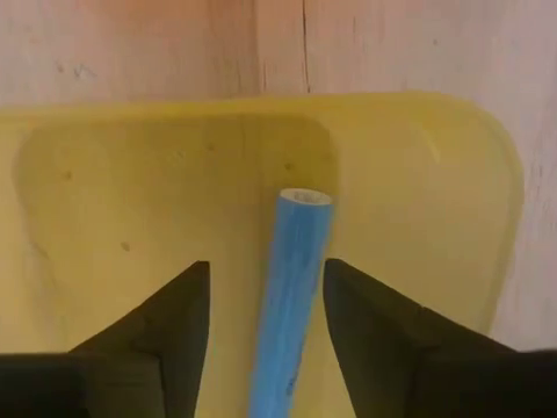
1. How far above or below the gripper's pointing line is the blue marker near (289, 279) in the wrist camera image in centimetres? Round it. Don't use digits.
down: one centimetre
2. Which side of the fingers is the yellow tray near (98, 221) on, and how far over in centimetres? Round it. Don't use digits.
left: six centimetres
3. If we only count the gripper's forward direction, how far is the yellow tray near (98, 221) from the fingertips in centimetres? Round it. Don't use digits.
three centimetres
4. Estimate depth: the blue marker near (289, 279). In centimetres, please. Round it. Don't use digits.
twelve centimetres
